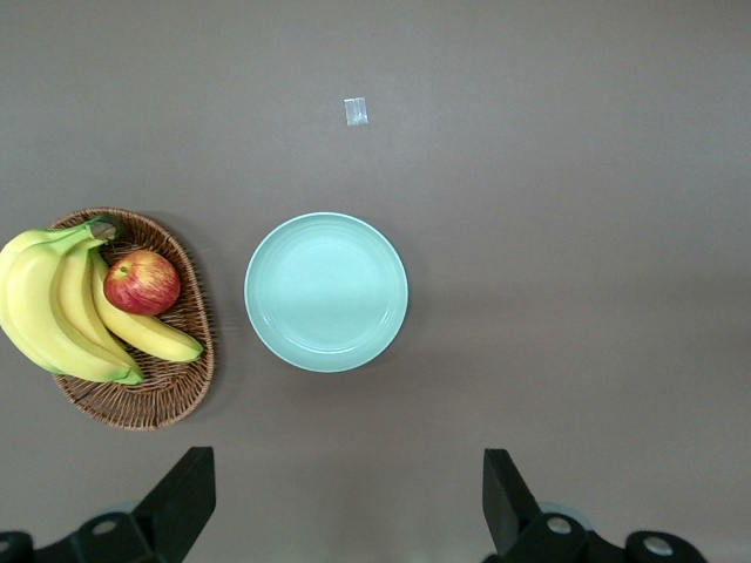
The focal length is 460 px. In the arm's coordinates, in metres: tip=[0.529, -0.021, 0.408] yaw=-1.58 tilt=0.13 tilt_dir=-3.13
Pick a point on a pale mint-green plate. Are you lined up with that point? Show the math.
Pale mint-green plate: pixel (326, 292)
Spot straight below the gripper: (369, 266)
Error right in the picture ≈ -0.055 m
Error up in the picture ≈ -0.033 m
Picture right, in the arm's axes = (cos(yaw), sin(yaw)) = (cos(-1.58), sin(-1.58)) = (-0.009, -1.000)
Picture up, in the arm's axes = (-sin(yaw), cos(yaw)) = (1.000, -0.009)
Move = error right × picture right + error up × picture up = -0.055 × (-0.009, -1.000) + (-0.033) × (1.000, -0.009) = (-0.033, 0.055) m
Goal = tip + move = (0.529, -0.021) + (-0.033, 0.055) = (0.496, 0.034) m
Distance to move = √((-0.033)² + 0.055²) = 0.064 m
Lined up (within 0.02 m)? 0.064 ≥ 0.02, so no
